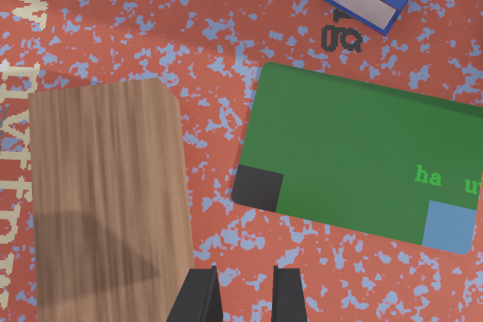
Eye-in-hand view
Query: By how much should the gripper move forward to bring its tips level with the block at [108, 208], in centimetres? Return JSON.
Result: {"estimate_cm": 3.0}
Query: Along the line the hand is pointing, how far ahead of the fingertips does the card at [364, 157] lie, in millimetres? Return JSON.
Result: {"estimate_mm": 60}
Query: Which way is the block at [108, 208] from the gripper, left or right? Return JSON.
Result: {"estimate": "left"}
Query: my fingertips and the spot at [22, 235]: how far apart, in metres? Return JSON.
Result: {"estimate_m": 0.097}
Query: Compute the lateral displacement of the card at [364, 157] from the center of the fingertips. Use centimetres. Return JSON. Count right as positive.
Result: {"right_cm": 3.6}
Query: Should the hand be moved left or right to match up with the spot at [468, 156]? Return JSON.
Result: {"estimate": "right"}
